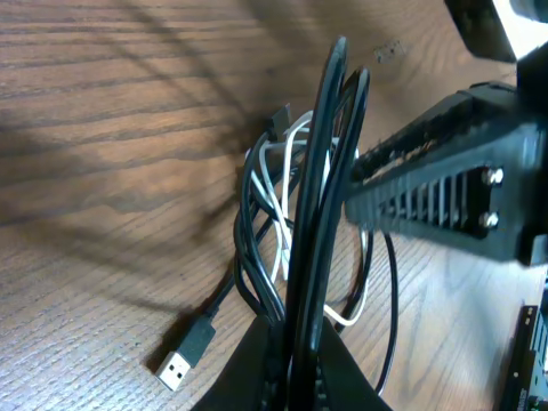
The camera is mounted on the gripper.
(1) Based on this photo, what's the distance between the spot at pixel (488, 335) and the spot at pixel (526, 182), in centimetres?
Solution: 39.0 cm.
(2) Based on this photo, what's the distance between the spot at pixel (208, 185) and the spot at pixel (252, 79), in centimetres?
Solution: 8.7 cm.
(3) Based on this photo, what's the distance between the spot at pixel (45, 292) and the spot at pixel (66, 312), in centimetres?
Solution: 1.1 cm.
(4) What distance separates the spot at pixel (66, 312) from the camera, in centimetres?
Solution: 15.2 cm.
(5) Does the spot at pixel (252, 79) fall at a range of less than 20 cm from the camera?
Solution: No.
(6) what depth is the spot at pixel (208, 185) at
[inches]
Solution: 8.3 in.
